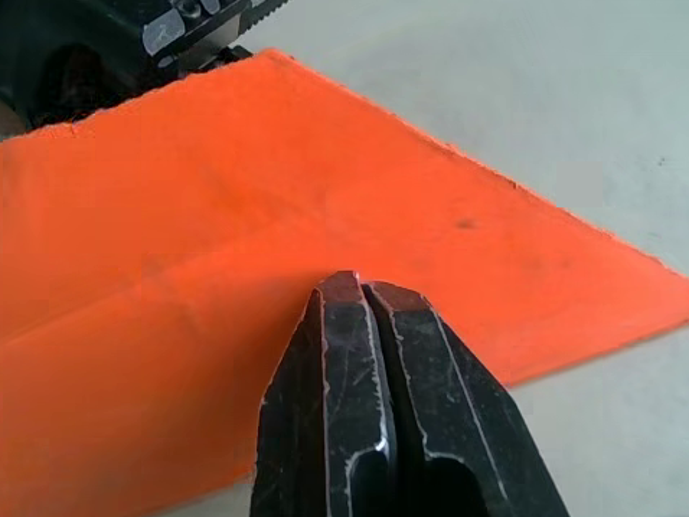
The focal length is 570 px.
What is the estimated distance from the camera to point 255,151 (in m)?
0.113

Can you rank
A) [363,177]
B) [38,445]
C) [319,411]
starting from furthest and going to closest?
[363,177]
[38,445]
[319,411]

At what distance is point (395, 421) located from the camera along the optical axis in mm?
66

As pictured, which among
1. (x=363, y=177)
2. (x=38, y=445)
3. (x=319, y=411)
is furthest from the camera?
(x=363, y=177)

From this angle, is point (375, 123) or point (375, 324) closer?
point (375, 324)

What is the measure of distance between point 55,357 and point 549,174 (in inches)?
4.74

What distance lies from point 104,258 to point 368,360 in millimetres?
63

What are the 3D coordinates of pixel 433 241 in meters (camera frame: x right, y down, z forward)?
(0.017, -0.004, 0.112)

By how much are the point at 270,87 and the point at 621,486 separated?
0.332 ft

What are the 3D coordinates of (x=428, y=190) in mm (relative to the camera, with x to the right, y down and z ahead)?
(17, -14, 116)

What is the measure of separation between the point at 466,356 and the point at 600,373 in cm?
5.5

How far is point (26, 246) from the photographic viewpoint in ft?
0.340

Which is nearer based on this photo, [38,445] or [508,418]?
[508,418]

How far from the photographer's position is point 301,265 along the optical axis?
0.359 feet

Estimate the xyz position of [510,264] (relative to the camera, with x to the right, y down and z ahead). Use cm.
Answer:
(3.2, 0.1, 11.1)

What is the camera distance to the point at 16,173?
4.08 inches

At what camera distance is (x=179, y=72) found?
111 mm

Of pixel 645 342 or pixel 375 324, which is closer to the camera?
pixel 375 324

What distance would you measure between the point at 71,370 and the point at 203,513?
0.034 m

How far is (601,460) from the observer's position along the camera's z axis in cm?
10.7

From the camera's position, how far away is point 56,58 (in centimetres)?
11.0

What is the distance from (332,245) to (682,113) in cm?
10.8

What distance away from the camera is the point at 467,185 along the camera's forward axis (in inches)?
4.63
